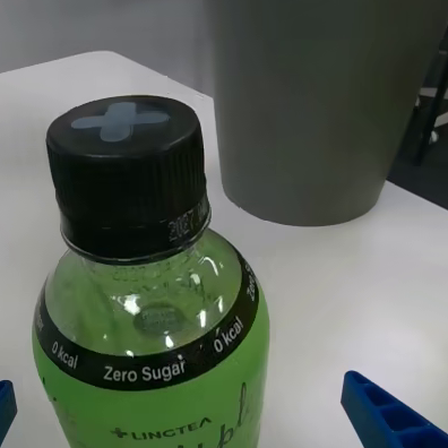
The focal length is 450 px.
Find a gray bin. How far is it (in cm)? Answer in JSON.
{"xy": [322, 66], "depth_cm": 29.7}
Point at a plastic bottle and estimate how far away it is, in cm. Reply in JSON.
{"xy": [152, 370], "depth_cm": 9.3}
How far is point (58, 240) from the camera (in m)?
0.401
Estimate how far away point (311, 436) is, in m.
0.250
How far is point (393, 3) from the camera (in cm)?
26.8
